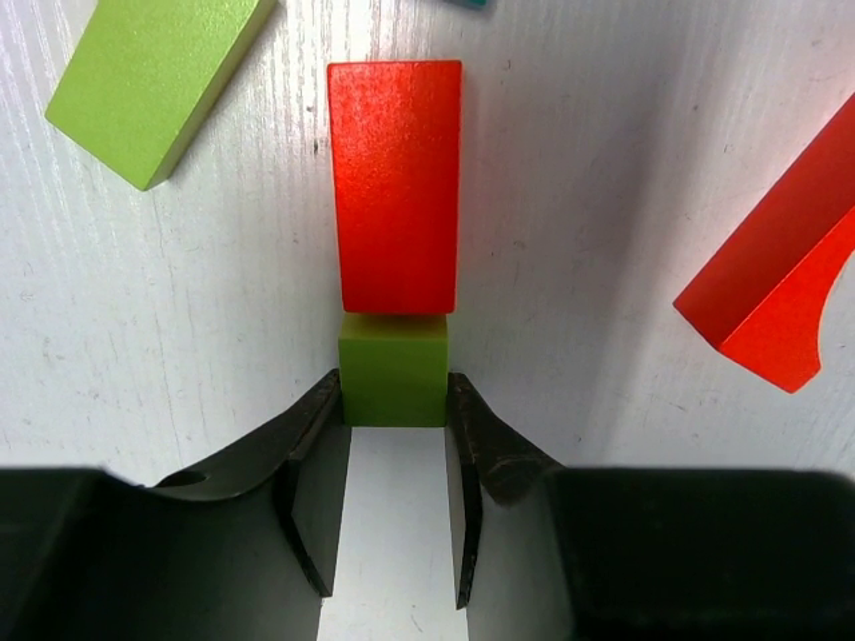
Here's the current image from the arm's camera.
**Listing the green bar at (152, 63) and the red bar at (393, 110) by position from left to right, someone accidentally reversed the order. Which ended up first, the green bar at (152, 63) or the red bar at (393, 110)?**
the red bar

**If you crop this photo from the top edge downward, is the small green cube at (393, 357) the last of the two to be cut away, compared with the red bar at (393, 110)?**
yes

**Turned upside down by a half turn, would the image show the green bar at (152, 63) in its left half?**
no

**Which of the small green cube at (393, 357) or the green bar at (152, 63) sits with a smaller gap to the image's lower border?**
the small green cube

